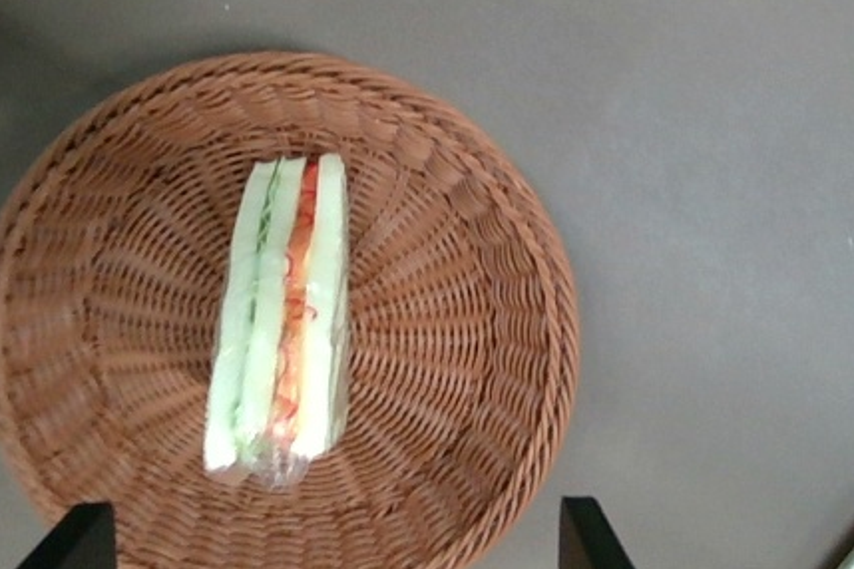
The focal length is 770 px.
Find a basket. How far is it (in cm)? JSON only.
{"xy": [464, 412], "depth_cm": 43.0}
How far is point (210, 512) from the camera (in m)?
0.43
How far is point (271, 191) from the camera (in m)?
0.37
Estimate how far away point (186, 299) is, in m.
0.41
